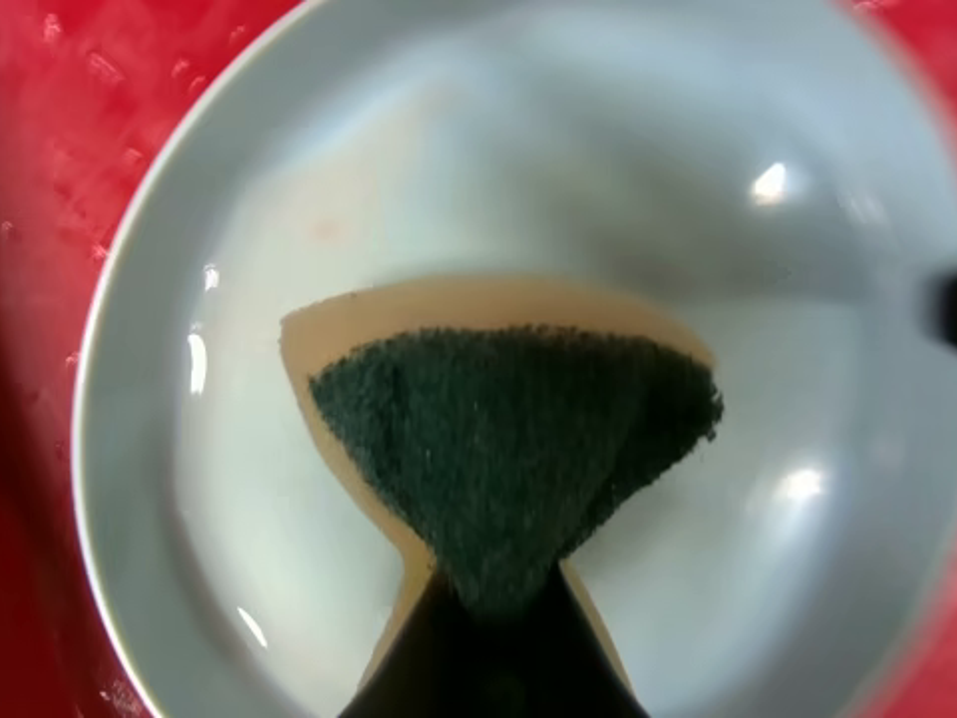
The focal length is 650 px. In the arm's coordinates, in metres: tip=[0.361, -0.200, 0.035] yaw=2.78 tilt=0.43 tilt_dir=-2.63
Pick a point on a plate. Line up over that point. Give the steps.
Plate: pixel (684, 152)
Where the gripper would land: (442, 501)
Gap right in the image ~ 0.053 m
Gap up in the image ~ 0.072 m
Image right, in the arm's axes = (cos(yaw), sin(yaw)) = (cos(2.78), sin(2.78)) = (-0.935, 0.354)
Image up, in the arm's axes = (-sin(yaw), cos(yaw)) = (-0.354, -0.935)
Move = gap right * image right + gap up * image up = 0.053 * (-0.935, 0.354) + 0.072 * (-0.354, -0.935) = (-0.075, -0.049) m
New position = tip + move = (0.361, -0.200) + (-0.075, -0.049) = (0.286, -0.249) m
Length of the move = sqrt((-0.075)**2 + (-0.049)**2) = 0.090 m
Lined up before moving (within 0.02 m)? 0.090 >= 0.02, so no
